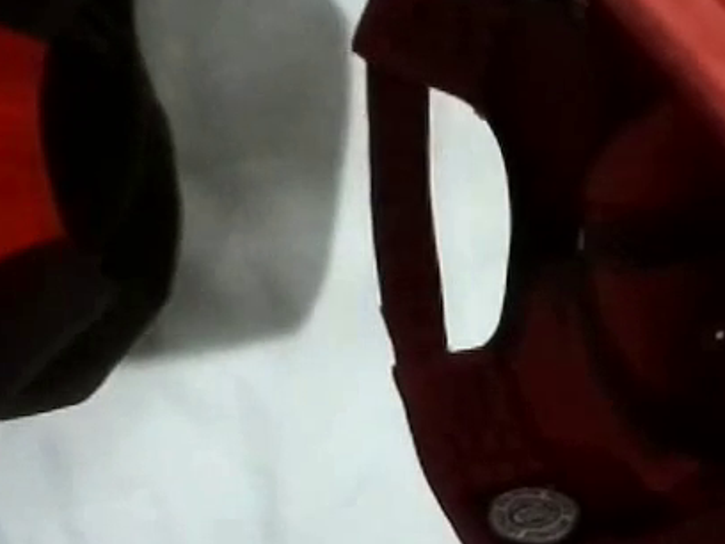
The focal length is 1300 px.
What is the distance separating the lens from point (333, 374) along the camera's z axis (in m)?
0.57

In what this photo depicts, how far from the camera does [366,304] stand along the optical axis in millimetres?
564

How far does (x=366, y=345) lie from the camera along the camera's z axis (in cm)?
56.9

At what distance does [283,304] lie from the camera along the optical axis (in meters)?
0.55

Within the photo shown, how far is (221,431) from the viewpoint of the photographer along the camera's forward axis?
553 mm

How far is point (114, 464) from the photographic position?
1.766ft

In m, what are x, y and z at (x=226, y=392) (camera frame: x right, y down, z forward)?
(-0.052, 0.049, 0.550)

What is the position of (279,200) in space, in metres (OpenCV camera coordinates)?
(-0.030, -0.027, 0.539)

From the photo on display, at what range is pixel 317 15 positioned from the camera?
0.52m

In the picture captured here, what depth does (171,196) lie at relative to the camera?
1.604ft

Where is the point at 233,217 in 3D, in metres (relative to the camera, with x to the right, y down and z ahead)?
(-0.047, -0.020, 0.533)

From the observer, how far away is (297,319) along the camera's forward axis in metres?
0.55

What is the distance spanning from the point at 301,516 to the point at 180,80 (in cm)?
18.8
